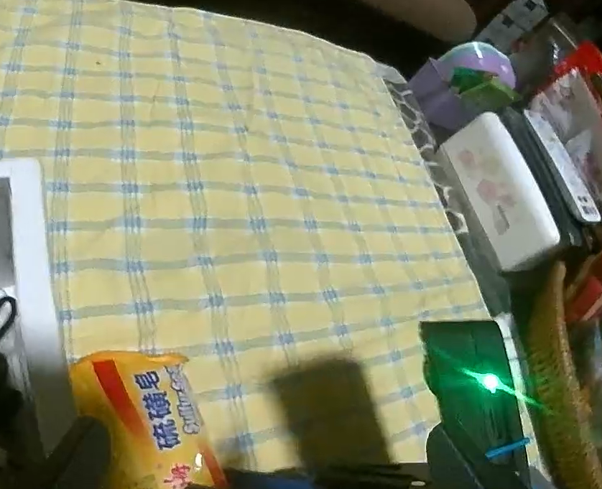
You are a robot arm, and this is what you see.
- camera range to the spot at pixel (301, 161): 37.3 cm
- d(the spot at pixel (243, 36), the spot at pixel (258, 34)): 2.3 cm
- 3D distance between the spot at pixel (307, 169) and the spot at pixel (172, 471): 26.2 cm
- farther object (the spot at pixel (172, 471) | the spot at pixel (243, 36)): the spot at pixel (243, 36)
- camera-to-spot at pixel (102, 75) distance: 30.9 cm
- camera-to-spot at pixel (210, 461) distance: 20.1 cm
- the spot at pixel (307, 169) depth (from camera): 37.2 cm
